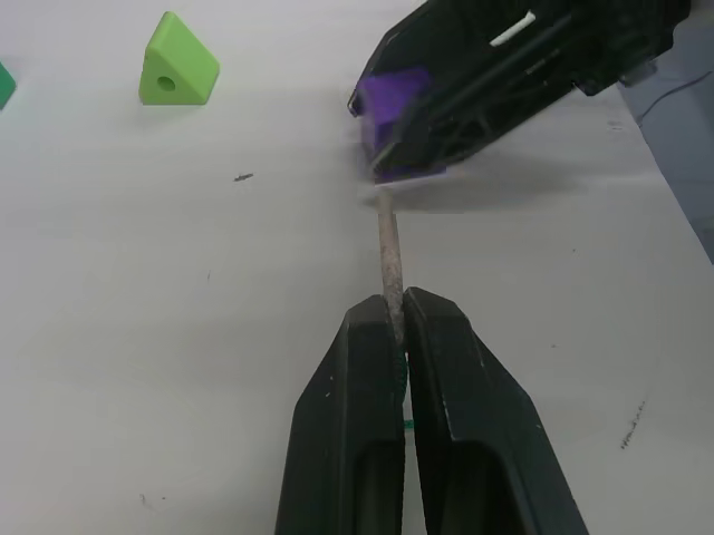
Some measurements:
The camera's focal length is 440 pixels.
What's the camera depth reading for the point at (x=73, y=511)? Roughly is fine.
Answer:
~10 centimeters
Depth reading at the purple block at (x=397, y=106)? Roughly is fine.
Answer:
~15 centimeters
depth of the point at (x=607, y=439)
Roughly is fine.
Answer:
~11 centimeters
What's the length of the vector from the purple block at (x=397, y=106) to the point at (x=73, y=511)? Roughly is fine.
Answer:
~14 centimeters
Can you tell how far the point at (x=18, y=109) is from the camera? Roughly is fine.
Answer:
~21 centimeters
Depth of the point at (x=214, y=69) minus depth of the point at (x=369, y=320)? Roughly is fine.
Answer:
~13 centimeters
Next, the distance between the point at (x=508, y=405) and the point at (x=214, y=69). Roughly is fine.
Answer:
~20 centimeters
